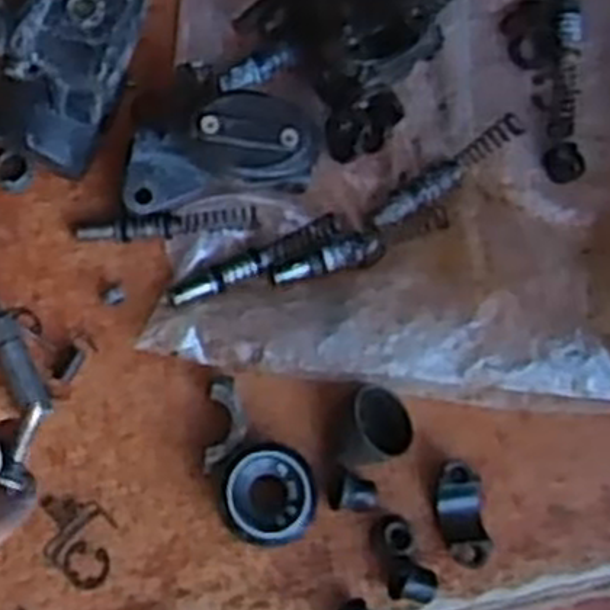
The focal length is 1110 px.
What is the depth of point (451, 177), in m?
0.513
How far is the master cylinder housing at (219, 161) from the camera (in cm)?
49.6
